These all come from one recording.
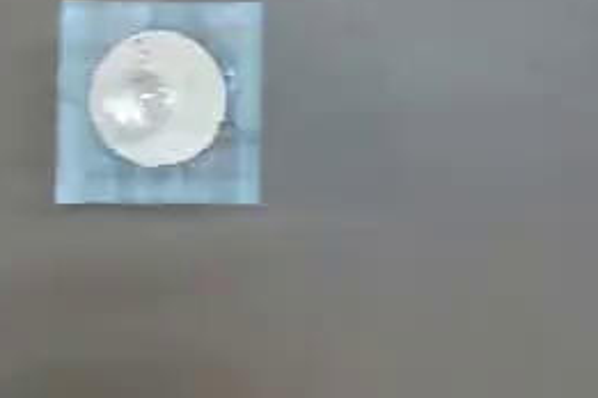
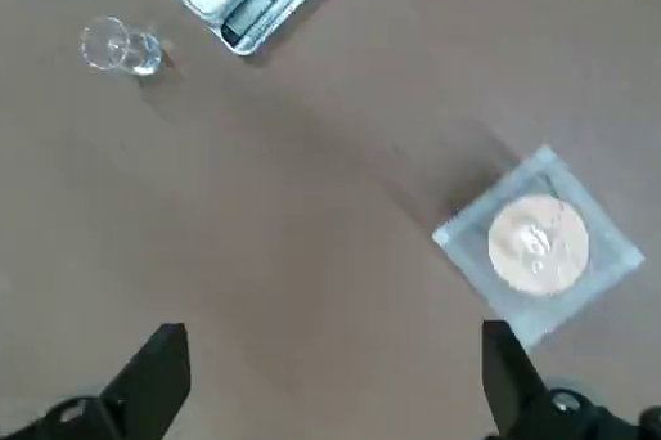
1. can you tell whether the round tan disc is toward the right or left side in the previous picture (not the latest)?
left
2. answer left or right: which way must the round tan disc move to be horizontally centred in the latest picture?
left
